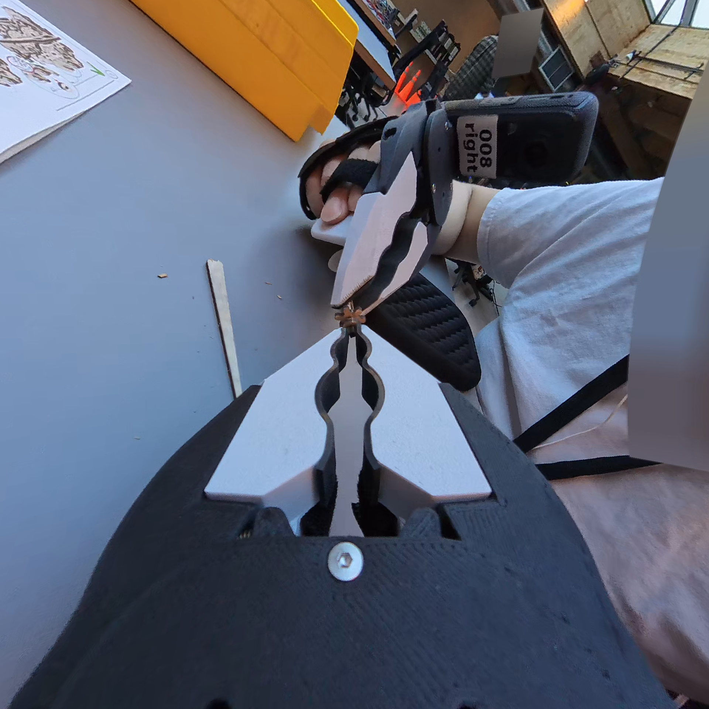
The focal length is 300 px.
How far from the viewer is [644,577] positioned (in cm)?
20.2

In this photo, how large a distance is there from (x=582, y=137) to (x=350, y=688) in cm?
24.0

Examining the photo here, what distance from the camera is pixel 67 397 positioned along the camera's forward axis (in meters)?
0.107

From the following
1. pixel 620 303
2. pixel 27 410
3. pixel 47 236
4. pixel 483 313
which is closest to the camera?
pixel 27 410

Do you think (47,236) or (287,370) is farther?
(47,236)

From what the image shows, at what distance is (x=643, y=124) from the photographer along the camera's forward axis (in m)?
4.716

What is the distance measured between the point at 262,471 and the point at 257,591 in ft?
0.083

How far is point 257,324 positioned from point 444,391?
12.5 centimetres

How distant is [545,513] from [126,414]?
0.139 meters

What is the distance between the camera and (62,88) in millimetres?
170

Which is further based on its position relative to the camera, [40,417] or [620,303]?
[620,303]

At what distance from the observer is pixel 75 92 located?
175 mm

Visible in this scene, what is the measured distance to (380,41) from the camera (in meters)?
1.922

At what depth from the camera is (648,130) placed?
4.760 metres

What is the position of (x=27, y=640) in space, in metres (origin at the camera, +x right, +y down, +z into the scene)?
(-0.086, 0.075, 0.078)

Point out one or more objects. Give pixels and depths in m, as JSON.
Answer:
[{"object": "grey table", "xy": [115, 268], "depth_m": 0.140}]

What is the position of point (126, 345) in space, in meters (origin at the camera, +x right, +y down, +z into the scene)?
(-0.098, -0.004, 0.127)

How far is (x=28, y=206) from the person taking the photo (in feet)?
0.424
